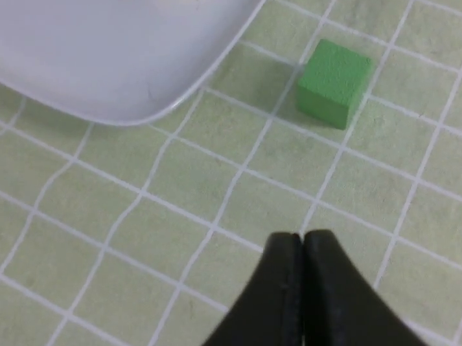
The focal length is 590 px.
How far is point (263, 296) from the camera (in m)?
0.09
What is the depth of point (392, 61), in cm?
38.5
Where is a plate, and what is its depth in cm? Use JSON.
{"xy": [105, 43], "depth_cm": 38.9}
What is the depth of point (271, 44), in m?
0.39
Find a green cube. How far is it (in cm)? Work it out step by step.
Pixel: (333, 81)
Opposite edges: (317, 118), (348, 49)
Apparent size = √((348 - 317)² + (118 - 49)²) = 76 px
True size ≈ 4.7 cm
Depth = focal length · true size / apparent size = 590 · 4.7 / 76 = 36.5 cm
